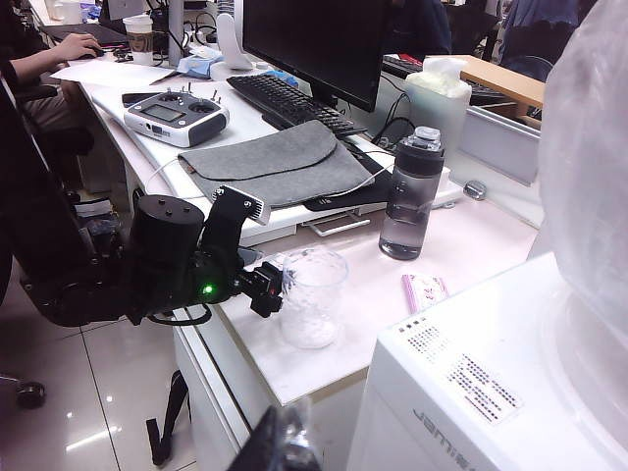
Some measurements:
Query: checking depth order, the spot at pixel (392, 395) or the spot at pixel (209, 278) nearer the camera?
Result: spot at pixel (392, 395)
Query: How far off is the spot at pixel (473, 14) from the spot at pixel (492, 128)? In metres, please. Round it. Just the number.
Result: 2.36
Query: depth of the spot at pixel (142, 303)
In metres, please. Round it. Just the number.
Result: 0.42
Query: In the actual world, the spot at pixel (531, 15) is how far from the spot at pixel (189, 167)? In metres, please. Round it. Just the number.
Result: 2.85
